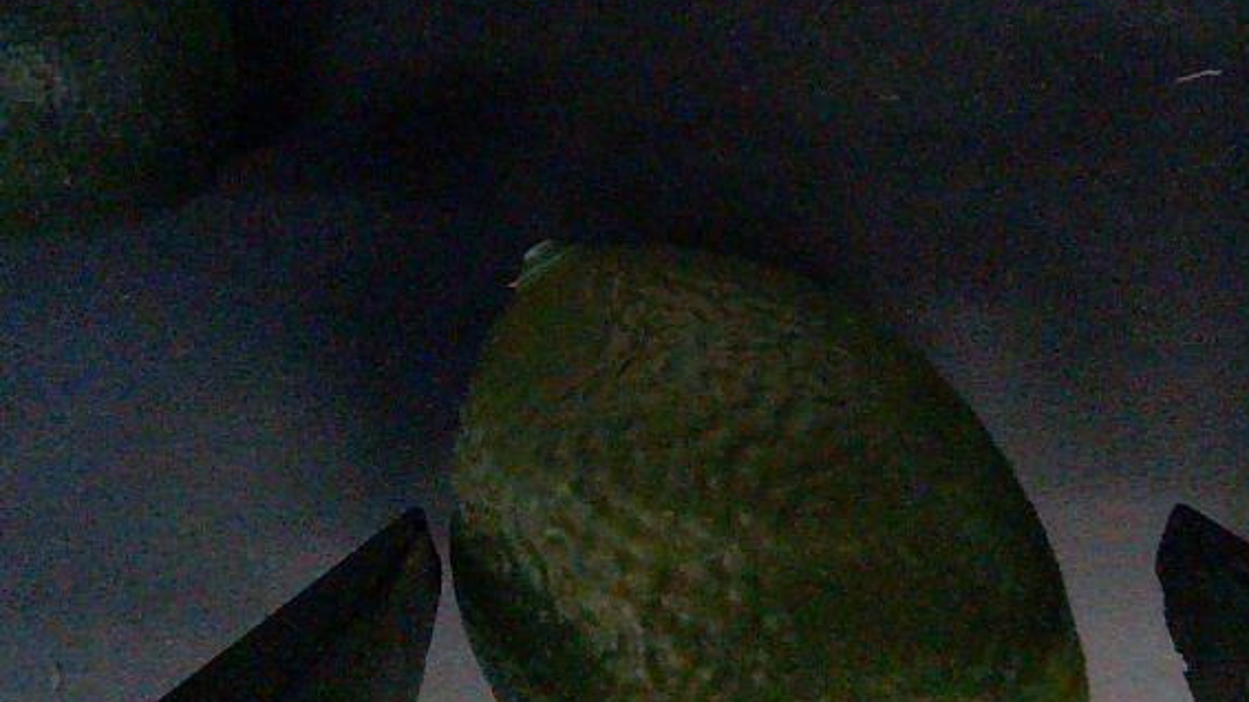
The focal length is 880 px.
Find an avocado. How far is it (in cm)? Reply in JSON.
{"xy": [762, 599], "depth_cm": 7.4}
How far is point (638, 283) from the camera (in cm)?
9.6
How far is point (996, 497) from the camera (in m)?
0.084
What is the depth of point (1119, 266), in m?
0.132
